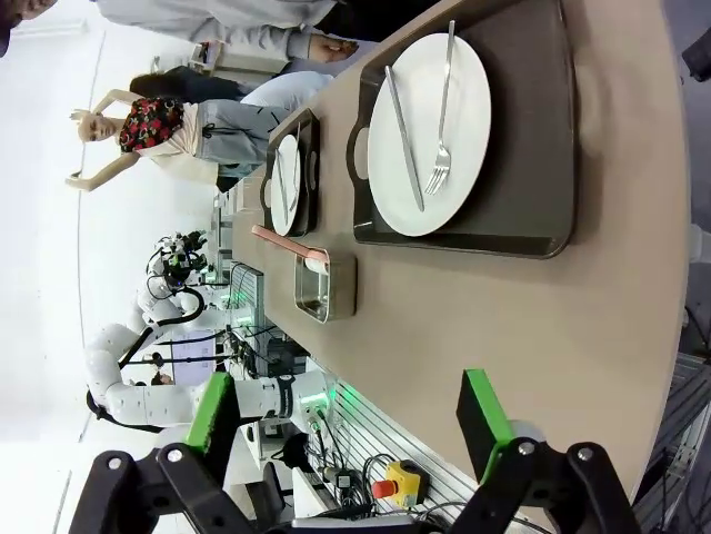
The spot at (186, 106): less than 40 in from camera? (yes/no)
no

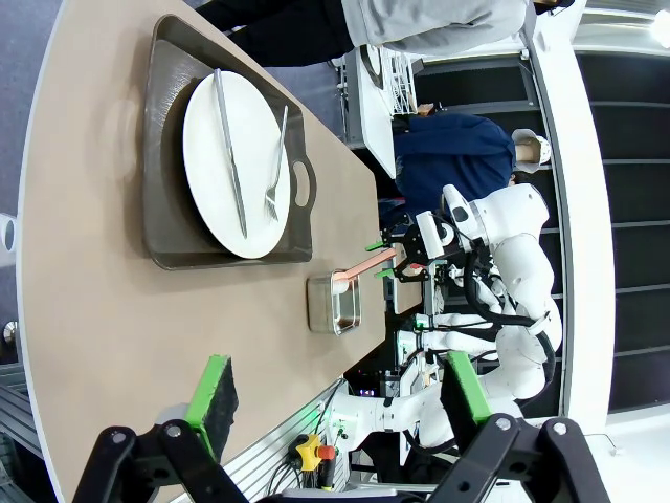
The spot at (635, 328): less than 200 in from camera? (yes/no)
yes

